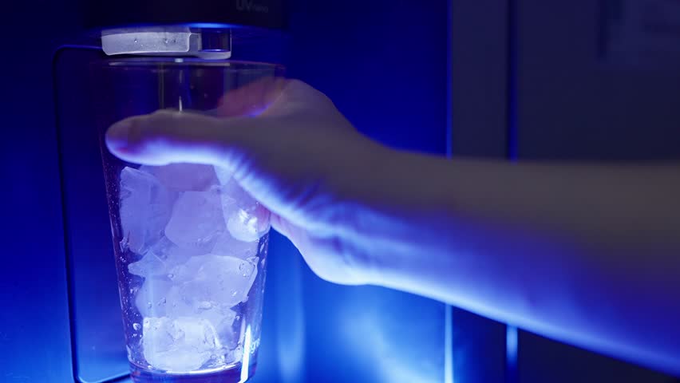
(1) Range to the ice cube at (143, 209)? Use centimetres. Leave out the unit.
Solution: 48.7
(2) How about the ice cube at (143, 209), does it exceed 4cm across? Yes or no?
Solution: no
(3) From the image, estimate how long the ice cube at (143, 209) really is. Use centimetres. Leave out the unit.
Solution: 3.8
